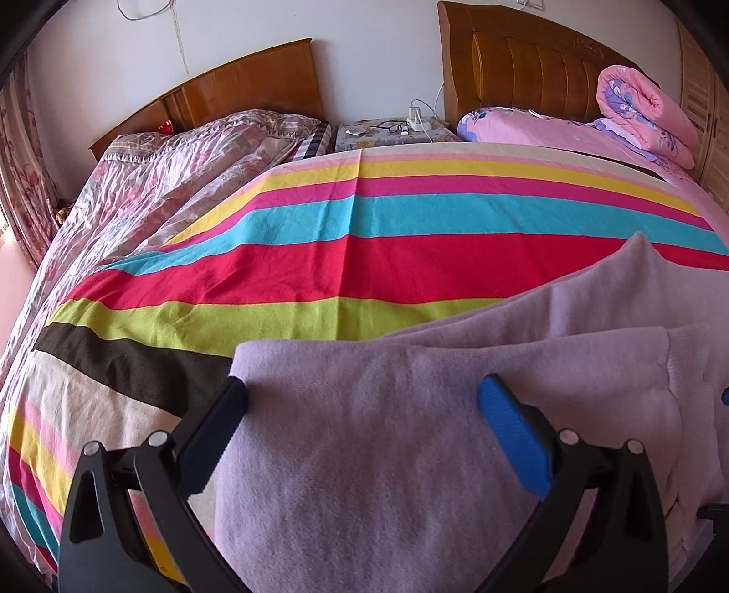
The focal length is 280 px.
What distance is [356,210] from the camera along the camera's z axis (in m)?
0.244

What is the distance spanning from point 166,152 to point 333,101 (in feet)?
2.760

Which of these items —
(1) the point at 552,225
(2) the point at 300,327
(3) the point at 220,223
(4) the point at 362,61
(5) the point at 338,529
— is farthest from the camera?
(4) the point at 362,61

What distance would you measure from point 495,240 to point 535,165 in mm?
195

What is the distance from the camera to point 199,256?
250mm

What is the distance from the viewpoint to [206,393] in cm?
14.1

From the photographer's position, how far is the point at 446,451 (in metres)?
0.091

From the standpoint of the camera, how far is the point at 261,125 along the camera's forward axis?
0.972 meters

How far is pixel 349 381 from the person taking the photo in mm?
106

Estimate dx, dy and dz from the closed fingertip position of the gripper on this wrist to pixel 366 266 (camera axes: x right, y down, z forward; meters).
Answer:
(0.003, -0.059, 0.065)

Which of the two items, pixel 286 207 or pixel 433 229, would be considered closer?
pixel 433 229

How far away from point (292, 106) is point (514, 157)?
1217 millimetres

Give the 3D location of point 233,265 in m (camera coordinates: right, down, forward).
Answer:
(-0.106, -0.029, 0.214)

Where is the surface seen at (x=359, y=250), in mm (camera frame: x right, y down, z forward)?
(-2, -38, 207)

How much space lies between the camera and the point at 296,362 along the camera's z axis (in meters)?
0.113

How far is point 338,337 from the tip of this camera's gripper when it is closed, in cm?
3.3

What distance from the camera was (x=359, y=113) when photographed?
3.897ft

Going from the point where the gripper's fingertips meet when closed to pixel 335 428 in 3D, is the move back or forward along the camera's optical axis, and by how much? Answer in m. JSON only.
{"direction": "back", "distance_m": 0.034}

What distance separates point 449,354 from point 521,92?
58.27 inches

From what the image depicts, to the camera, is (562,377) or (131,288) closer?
(562,377)

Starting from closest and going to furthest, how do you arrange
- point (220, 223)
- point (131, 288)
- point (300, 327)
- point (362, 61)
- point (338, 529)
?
point (338, 529), point (300, 327), point (131, 288), point (220, 223), point (362, 61)

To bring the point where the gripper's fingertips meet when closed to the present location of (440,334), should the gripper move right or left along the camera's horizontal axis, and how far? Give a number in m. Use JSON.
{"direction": "right", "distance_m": 0.037}

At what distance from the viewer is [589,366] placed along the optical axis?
0.094 meters

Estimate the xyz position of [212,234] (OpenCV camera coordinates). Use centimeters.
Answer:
(-18.9, -8.4, 31.2)

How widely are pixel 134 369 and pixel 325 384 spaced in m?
0.157

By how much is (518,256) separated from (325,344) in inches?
6.16

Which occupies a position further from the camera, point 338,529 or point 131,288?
point 131,288
